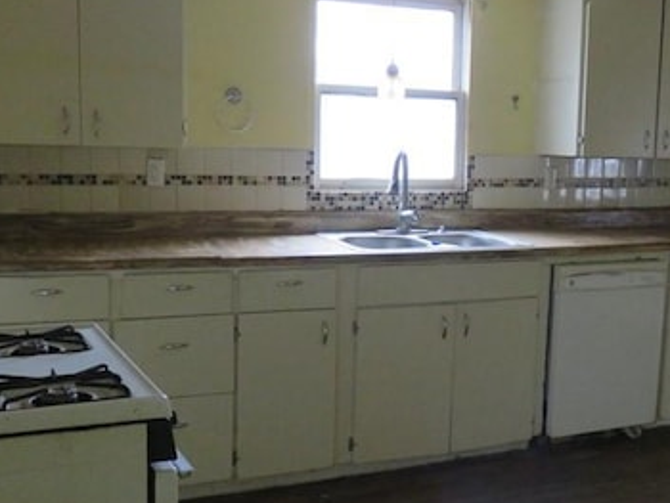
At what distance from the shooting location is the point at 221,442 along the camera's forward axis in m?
3.26

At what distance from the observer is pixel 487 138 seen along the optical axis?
13.8ft

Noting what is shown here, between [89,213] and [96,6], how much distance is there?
827 millimetres

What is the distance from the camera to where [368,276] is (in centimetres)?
337

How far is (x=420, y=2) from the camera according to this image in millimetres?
4046

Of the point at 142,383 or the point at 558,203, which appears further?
the point at 558,203

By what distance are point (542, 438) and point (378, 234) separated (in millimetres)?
1162

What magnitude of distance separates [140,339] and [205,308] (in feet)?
0.79

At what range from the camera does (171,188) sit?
374 cm

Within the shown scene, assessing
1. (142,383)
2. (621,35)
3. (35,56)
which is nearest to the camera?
(142,383)

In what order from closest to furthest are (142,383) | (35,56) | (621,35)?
(142,383), (35,56), (621,35)

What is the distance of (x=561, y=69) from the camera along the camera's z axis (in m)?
4.06

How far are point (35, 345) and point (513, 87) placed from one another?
2837 mm

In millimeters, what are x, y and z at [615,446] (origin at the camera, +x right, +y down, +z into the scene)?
(1253, 876, 3822)

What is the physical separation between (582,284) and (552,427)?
639 millimetres

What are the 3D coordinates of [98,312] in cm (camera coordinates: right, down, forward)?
(-79, 21, 309)

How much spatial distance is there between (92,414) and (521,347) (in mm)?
2410

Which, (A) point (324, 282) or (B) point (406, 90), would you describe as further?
(B) point (406, 90)

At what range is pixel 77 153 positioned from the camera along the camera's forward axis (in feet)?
11.8

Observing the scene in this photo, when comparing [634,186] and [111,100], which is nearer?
[111,100]

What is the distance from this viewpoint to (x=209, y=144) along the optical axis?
148 inches

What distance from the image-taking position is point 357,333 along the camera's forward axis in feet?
11.1

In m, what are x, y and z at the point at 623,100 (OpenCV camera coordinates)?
(1.34, -0.71, 3.98)
